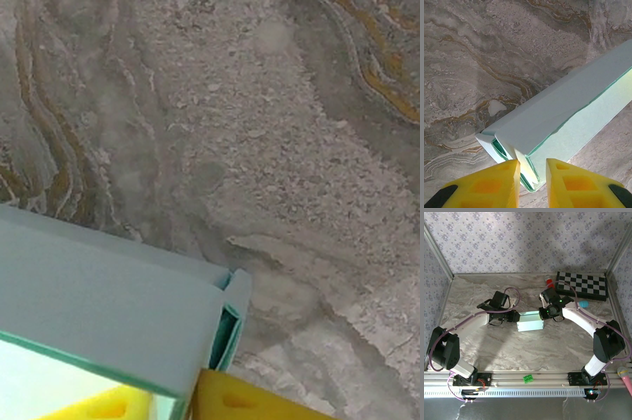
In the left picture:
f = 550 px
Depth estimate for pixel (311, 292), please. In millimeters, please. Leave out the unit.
200
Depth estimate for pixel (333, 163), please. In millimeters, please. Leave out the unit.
197
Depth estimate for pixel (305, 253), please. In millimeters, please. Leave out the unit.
199
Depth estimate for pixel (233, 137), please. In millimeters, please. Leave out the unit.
200
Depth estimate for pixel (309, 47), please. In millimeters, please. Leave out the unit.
196
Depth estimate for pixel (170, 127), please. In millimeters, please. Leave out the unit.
203
